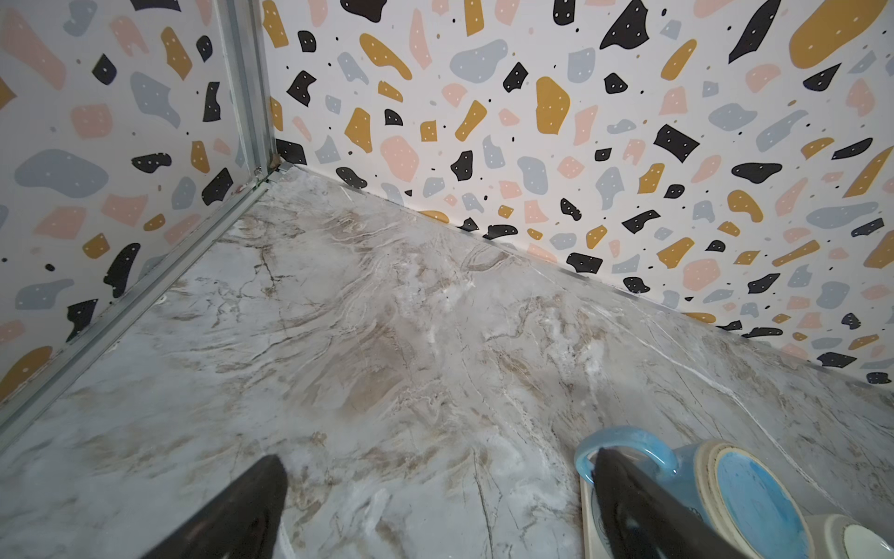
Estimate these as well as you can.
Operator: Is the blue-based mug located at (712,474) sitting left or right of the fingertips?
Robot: right
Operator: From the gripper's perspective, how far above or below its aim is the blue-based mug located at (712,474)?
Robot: down 4.4 inches
